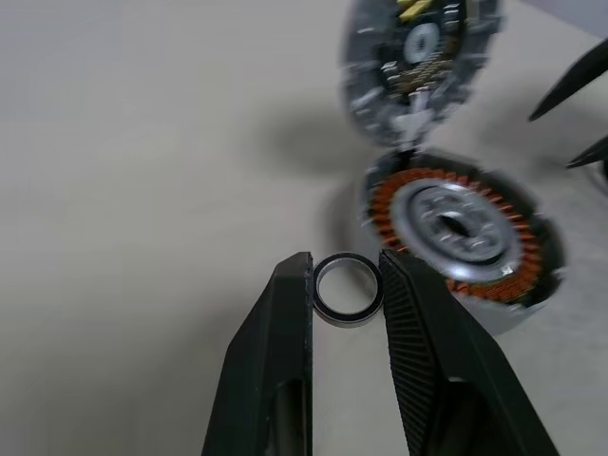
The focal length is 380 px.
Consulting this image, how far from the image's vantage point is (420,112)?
0.504 feet

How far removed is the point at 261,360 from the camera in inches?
2.42

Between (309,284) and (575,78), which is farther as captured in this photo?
(575,78)

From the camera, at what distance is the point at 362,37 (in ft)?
0.400

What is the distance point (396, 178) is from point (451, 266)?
0.148ft

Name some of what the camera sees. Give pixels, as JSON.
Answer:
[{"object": "small metal ring", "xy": [347, 287]}]

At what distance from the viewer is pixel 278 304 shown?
71 mm

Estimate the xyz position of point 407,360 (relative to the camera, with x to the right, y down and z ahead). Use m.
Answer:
(0.020, 0.026, 0.073)

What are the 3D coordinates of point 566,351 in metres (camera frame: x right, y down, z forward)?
(0.105, 0.049, 0.147)

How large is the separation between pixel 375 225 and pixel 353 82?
0.170 ft

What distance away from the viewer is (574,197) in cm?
20.3

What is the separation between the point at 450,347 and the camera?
0.062 m

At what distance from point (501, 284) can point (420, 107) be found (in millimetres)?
76

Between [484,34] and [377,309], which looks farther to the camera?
[484,34]

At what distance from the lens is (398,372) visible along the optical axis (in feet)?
0.262

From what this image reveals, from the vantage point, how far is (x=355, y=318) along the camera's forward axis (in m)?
0.094

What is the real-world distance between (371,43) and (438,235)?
0.073 m

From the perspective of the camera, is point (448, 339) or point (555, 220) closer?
point (448, 339)
